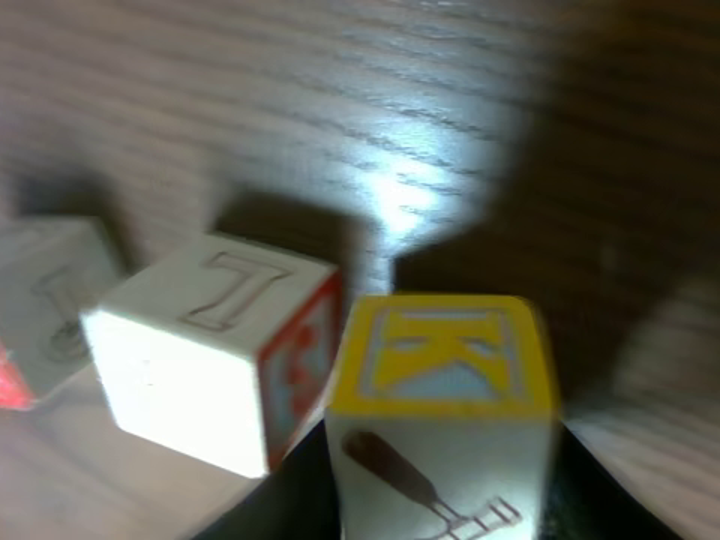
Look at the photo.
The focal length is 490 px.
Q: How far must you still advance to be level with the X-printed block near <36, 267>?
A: About 18 mm.
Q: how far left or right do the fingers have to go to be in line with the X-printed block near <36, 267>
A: Left by 81 mm.
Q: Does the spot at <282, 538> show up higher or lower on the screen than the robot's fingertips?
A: Lower.
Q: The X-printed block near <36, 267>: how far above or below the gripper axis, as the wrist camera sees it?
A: Up by 30 mm.
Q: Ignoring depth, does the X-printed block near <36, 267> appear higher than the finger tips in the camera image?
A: Yes.
